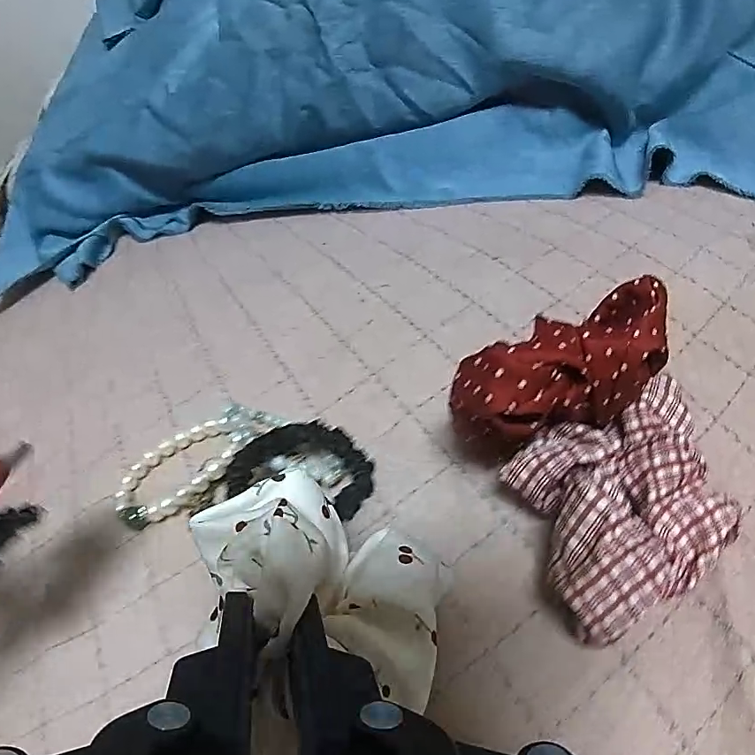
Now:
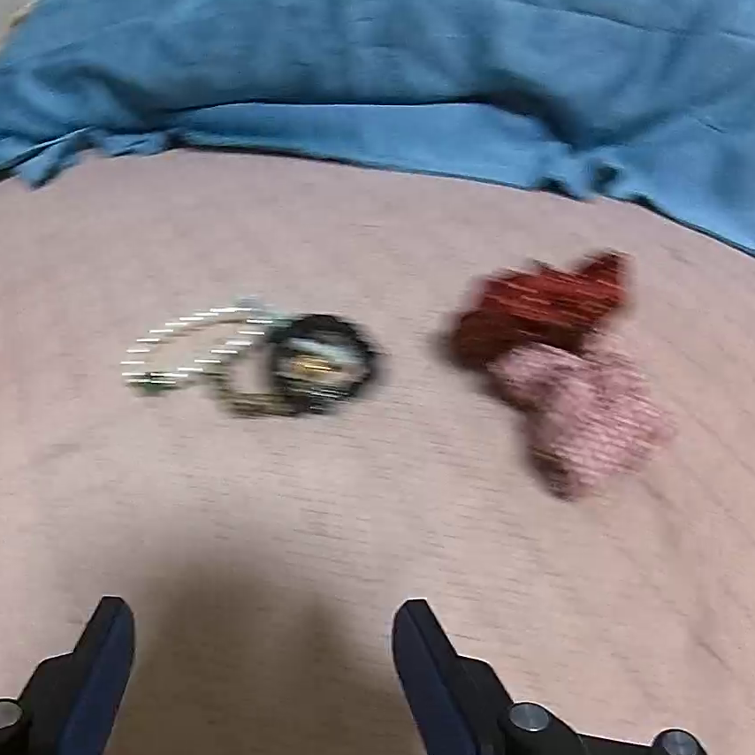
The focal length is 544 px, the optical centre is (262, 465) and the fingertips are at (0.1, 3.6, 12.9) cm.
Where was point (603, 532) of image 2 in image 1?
[637, 687]
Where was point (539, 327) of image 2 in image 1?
[536, 414]
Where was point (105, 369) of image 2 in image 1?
[101, 504]
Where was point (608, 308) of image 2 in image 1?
[632, 364]
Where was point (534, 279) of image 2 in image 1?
[526, 348]
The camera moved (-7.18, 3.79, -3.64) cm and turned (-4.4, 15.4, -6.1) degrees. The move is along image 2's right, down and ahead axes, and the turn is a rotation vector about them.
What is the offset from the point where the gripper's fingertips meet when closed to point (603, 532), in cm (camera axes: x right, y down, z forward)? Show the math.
In image 1: (637, 687)
Lens distortion: noticeable, but triangulation still works here
Corrected for the turn = (637, 687) rotated by (4.4, -15.4, 6.1) degrees = (426, 641)
Parallax in x = 426 - 603 = -177 px
Pixels from centre = 426 - 262 = 164 px
Depth = (focal length * move right - pixels from centre * move ahead) / parallax = (544 * (-7.18) - 164 * (-3.64)) / (-177) = (-3905.92 - (-596.96)) / (-177) = -3308.96 / (-177) = 18.7 cm
Right of the camera ≈ 13.8 cm
Down from the camera ≈ 2.7 cm
From the fingertips = (right, down, depth) - fingertips = (13.8, 2.7, 18.7) - (0.1, 3.6, 12.9) = (13.7, -0.9, 5.8) cm
Would closing now pinch that exact spot? no
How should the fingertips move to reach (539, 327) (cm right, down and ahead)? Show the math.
In image 1: (536, 414)
Lens distortion: too large to triangulate
Estimated depth ≈ 20.4 cm
Right of the camera ≈ 11.8 cm
Down from the camera ≈ -5.9 cm
From the fingertips = (right, down, depth) - fingertips = (11.8, -5.9, 20.4) - (0.1, 3.6, 12.9) = (11.7, -9.5, 7.5) cm
Would closing now pinch that exact spot? no
